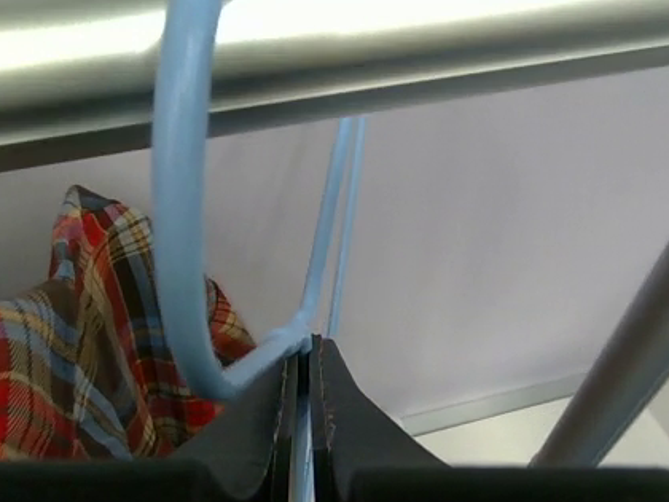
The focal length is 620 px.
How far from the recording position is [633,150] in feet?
1.454

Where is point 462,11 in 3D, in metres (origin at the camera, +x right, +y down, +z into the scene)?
(0.015, -0.028, 0.075)

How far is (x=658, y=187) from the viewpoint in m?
0.483

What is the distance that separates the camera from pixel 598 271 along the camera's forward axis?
1.786ft

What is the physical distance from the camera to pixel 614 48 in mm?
85

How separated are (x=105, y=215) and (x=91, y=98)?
9.60 inches

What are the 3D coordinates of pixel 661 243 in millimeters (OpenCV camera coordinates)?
(282, -7, 541)

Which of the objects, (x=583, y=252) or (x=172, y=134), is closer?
(x=172, y=134)

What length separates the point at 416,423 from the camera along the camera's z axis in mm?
626

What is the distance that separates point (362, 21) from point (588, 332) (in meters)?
0.613

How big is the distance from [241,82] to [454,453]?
59.0cm

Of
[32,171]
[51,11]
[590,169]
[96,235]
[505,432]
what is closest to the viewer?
[51,11]

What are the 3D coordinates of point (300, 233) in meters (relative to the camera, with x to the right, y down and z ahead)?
(-0.022, -0.011, 0.402)

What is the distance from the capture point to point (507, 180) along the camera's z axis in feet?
1.396

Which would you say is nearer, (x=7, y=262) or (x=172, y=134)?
(x=172, y=134)

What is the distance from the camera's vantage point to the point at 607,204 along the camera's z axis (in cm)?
47.8

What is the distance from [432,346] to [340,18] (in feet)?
1.634

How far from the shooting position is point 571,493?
0.110 ft

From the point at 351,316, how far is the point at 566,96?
0.216m

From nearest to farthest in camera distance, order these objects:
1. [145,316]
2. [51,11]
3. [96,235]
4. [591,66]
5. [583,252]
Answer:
[51,11]
[591,66]
[96,235]
[145,316]
[583,252]

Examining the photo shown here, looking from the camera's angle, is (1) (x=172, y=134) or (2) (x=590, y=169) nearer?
(1) (x=172, y=134)

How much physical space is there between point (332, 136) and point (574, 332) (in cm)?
37.9

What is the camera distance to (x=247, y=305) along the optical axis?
0.438 m
